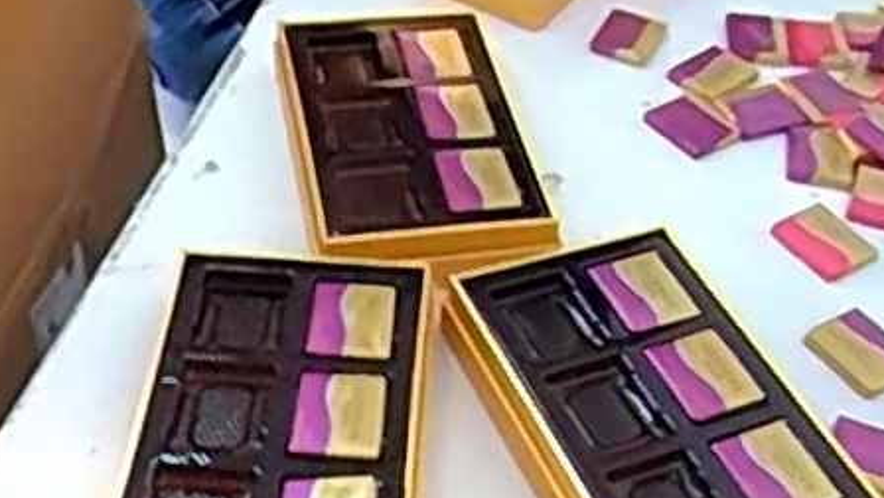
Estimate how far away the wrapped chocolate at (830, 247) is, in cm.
57.7
